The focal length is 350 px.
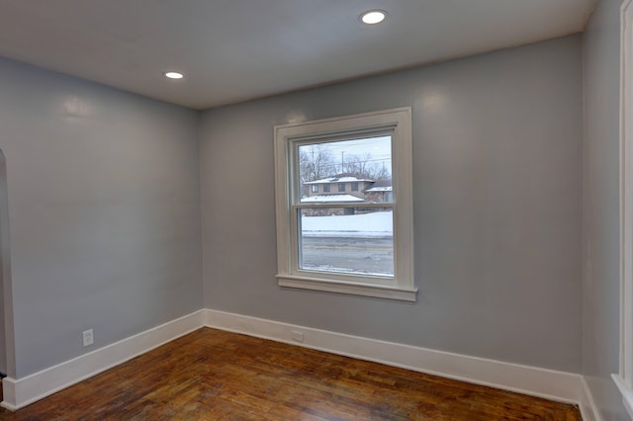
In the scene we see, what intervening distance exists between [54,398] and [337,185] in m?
2.79

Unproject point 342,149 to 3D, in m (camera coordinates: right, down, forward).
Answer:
(0.25, -0.57, 3.31)

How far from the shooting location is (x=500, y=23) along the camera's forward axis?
2.18 meters

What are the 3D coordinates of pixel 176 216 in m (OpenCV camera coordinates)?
(-1.50, 0.07, 3.79)

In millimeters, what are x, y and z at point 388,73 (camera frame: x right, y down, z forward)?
(603, -1151, 2975)

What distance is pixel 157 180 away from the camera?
11.8 ft

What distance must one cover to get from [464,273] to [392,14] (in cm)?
190

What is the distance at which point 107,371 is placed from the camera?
9.98 feet

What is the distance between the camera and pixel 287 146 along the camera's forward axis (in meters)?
3.54

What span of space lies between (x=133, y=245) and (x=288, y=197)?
1543 millimetres

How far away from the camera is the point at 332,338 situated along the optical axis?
3.31m

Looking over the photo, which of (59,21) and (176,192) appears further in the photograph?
(176,192)

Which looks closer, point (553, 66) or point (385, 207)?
point (553, 66)

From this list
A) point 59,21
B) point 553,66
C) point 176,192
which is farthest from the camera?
point 176,192

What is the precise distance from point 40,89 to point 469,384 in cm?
394

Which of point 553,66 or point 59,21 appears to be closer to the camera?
point 59,21

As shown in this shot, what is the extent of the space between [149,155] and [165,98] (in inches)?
23.6

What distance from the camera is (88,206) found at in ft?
9.80

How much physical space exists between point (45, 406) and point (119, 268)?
113cm

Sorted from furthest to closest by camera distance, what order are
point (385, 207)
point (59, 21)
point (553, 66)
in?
point (385, 207) → point (553, 66) → point (59, 21)

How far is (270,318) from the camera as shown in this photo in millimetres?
3674

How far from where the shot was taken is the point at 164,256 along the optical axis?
3.66m

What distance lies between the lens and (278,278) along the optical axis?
3.60 m
